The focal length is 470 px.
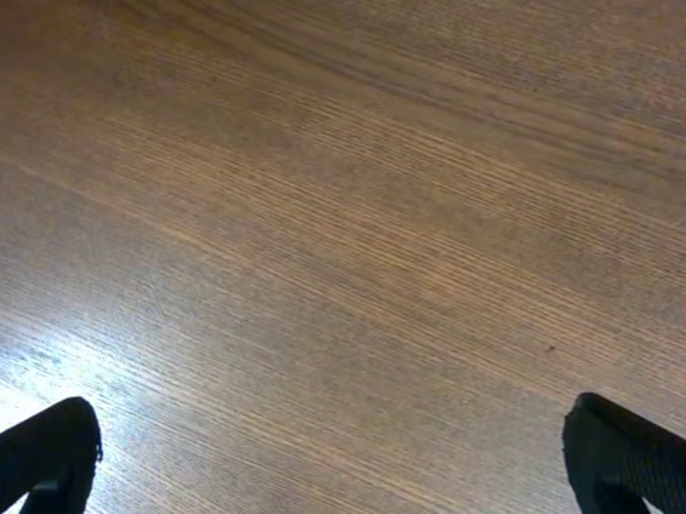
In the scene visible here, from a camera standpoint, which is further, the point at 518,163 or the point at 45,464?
the point at 518,163

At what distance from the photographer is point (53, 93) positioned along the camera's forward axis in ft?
0.839

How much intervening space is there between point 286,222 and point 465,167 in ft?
0.300

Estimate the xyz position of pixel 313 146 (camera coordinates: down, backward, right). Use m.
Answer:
(-0.056, -0.234, -0.015)

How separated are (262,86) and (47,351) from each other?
18.2 cm

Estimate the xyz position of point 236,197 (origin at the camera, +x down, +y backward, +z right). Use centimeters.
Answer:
(-3.0, -23.8, -5.5)

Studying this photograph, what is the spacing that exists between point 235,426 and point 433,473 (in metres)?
0.099

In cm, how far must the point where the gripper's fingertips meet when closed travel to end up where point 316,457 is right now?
14.6

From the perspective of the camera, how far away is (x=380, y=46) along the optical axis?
232 mm

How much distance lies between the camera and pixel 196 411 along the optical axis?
0.770 ft

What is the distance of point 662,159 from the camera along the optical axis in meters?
0.212

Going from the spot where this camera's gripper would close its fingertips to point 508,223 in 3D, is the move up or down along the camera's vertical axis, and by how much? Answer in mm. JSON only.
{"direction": "up", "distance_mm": 50}

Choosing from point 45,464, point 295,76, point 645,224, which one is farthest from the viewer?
point 295,76

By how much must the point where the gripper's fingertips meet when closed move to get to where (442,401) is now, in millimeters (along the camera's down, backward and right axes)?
(35, -124, 48)

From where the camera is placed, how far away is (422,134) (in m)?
0.227

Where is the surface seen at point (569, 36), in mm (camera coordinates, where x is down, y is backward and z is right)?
(-106, -221, 108)

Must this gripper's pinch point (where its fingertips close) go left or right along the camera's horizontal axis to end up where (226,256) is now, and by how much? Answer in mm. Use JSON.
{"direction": "left", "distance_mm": 58}

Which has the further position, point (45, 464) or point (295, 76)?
point (295, 76)

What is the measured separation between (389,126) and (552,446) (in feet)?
0.555

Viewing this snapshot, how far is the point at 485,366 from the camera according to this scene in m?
0.218

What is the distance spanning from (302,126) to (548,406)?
0.587ft

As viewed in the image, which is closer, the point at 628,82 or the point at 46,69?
the point at 628,82

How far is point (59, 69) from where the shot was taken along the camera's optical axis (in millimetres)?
256

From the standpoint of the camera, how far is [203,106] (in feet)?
0.798

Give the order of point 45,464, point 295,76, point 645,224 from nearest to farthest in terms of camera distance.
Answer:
point 45,464 < point 645,224 < point 295,76

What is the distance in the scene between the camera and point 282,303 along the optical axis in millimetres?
232

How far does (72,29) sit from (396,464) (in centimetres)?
28.9
